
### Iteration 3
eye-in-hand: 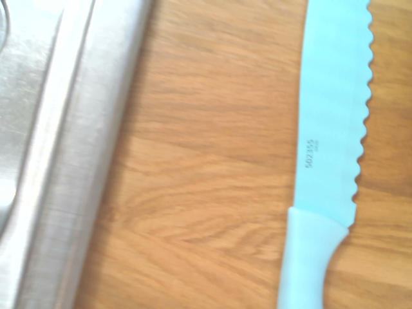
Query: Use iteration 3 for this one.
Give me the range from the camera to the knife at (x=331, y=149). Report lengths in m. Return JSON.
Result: {"estimate_m": 0.221}

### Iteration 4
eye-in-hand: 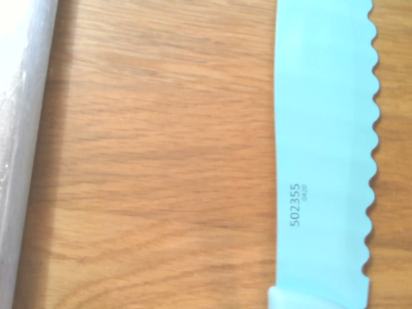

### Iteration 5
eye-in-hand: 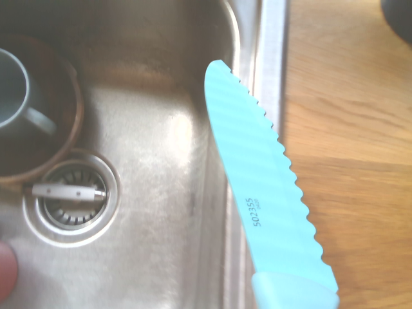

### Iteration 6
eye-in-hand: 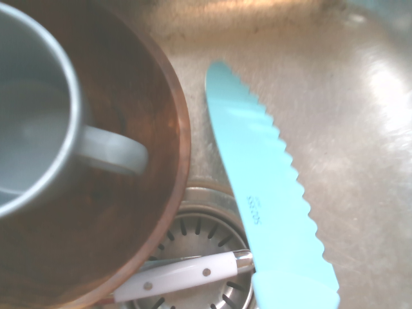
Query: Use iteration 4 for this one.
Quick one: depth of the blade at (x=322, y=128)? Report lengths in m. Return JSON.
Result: {"estimate_m": 0.152}
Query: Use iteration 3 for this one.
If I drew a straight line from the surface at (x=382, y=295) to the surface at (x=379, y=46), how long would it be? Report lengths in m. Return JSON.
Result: {"estimate_m": 0.143}
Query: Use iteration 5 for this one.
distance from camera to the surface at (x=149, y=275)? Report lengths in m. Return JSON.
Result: {"estimate_m": 0.464}
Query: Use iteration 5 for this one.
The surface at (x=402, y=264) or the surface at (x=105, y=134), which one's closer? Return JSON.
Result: {"estimate": "surface at (x=402, y=264)"}
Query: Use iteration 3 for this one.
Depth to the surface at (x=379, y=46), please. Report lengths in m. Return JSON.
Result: {"estimate_m": 0.222}
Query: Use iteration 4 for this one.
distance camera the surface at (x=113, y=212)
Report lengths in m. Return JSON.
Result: {"estimate_m": 0.151}
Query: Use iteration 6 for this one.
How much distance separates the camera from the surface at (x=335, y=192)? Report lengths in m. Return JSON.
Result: {"estimate_m": 0.236}
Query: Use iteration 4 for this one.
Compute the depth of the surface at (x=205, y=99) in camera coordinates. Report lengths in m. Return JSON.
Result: {"estimate_m": 0.153}
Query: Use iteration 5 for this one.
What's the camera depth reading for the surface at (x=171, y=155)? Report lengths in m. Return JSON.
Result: {"estimate_m": 0.491}
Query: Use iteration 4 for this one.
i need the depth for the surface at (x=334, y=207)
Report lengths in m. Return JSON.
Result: {"estimate_m": 0.151}
